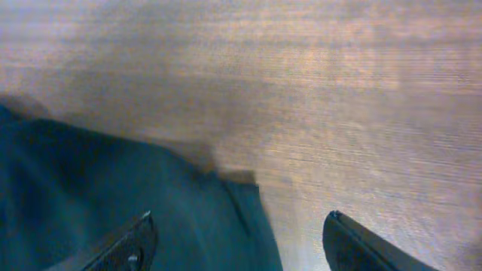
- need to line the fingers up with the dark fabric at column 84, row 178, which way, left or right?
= left
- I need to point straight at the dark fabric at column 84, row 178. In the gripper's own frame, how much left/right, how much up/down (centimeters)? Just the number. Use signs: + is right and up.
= [-14.7, -6.2]
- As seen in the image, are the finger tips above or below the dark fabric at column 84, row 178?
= below
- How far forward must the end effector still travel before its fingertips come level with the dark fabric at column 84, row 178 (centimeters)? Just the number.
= 11.9
